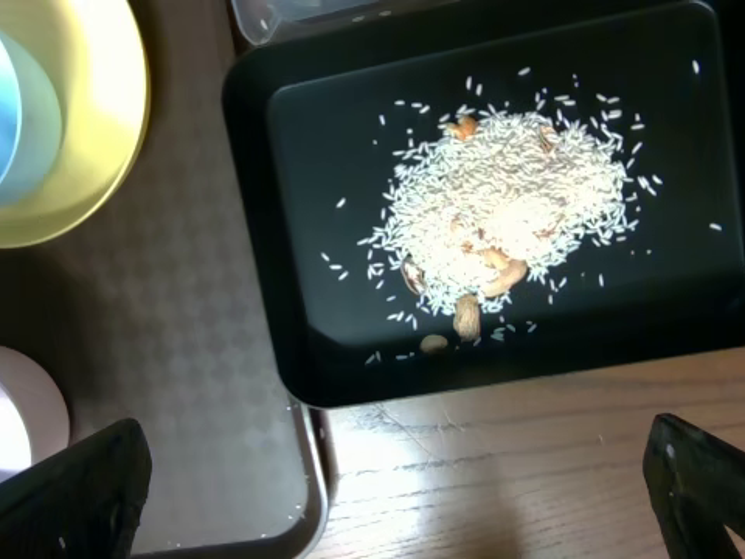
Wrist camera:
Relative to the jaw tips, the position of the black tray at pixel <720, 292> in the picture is higher.
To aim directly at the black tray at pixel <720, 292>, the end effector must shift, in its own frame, down.
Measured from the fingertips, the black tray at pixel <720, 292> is 26.3 centimetres away.
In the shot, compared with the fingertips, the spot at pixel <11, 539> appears lower.
